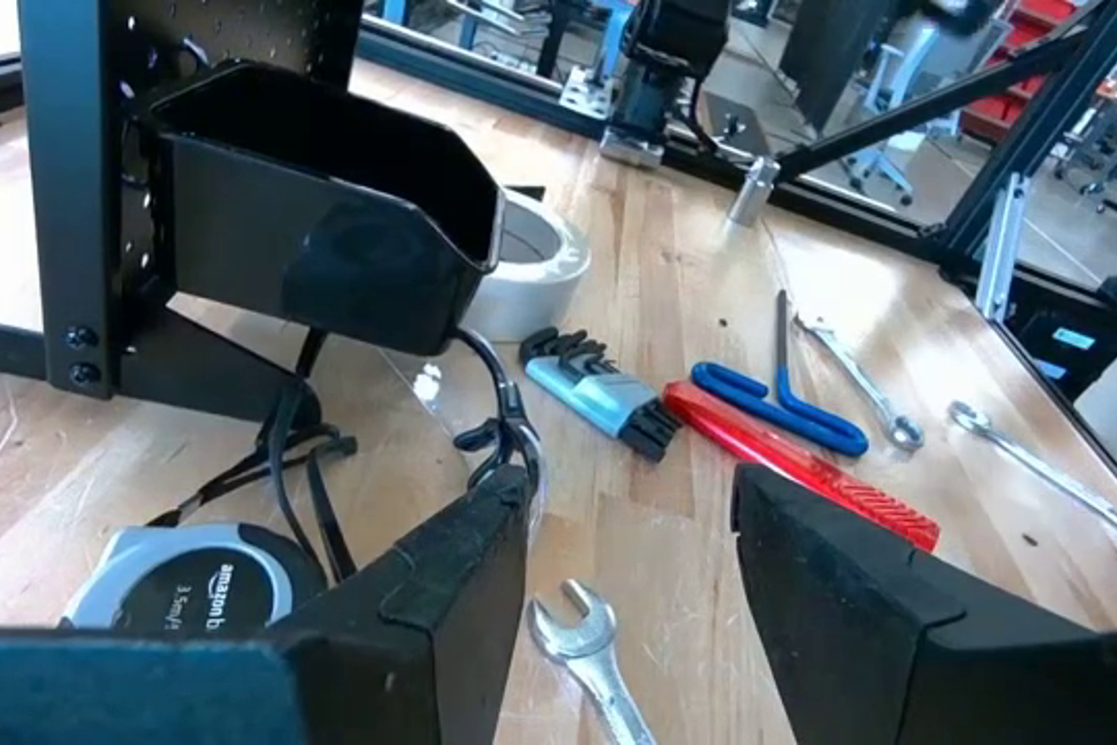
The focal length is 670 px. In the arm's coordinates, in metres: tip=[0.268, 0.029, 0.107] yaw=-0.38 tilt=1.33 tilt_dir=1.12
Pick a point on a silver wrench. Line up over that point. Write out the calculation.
Silver wrench: at (586, 642)
Spot straight below the gripper: below the image
Error right in the image ≈ 0.026 m
Error up in the image ≈ 0.053 m
Image right, in the arm's axes = (cos(yaw), sin(yaw)) = (cos(-0.38), sin(-0.38)) = (0.929, -0.371)
Image up, in the arm's axes = (-sin(yaw), cos(yaw)) = (0.371, 0.929)
Move = error right × image right + error up × image up = 0.026 × (0.929, -0.371) + 0.053 × (0.371, 0.929) = (0.044, 0.040) m
Goal = tip + move = (0.268, 0.029) + (0.044, 0.040) = (0.312, 0.069) m
Distance to move = √(0.044² + 0.040²) = 0.059 m
Lined up before moving (within 0.02 m)? 0.059 ≥ 0.02, so no
